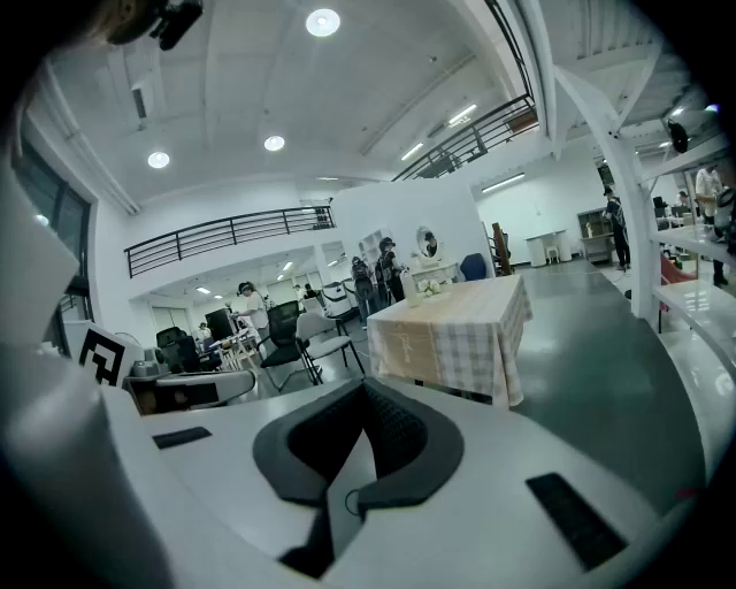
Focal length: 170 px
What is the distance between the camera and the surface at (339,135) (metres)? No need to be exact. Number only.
4.7

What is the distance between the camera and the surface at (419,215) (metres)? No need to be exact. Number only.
3.1

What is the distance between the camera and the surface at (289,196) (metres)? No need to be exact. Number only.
4.8

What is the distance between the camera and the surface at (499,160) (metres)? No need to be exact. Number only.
2.8

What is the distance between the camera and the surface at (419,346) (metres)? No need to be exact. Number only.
0.7

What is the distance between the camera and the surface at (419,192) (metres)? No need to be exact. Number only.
3.0

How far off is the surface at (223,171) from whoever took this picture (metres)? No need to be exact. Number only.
3.7

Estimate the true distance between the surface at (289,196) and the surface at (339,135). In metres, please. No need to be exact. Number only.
2.8

